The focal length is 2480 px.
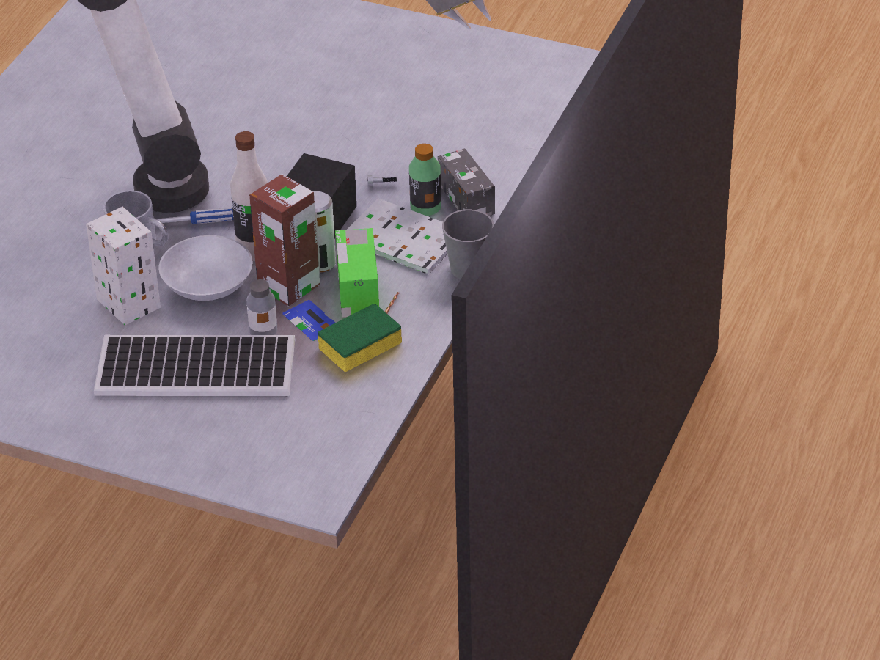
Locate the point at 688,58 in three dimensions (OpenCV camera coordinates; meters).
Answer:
(0.403, -0.441, 4.028)

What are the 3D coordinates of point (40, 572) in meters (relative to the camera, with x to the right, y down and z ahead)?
(-0.716, 0.435, 4.448)

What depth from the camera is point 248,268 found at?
3.996 metres

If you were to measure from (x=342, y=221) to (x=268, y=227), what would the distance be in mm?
250

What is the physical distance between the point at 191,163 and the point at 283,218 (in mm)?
324

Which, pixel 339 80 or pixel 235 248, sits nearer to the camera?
pixel 235 248

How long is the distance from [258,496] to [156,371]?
1.021 feet

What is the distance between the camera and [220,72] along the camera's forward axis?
446.3 cm

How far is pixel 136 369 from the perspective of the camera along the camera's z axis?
3840mm

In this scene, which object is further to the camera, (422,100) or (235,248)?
(422,100)

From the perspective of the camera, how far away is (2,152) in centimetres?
429.6

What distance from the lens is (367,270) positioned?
392.0 cm

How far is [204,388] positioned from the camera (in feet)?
12.501

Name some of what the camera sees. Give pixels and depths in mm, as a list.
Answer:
- bolt (379,180): 4196 mm
- sponge (359,337): 3859 mm

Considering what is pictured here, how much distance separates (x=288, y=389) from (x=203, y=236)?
1.230 ft

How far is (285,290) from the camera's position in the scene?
3.952 meters

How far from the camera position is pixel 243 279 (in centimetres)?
396.1

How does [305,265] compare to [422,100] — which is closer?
[305,265]
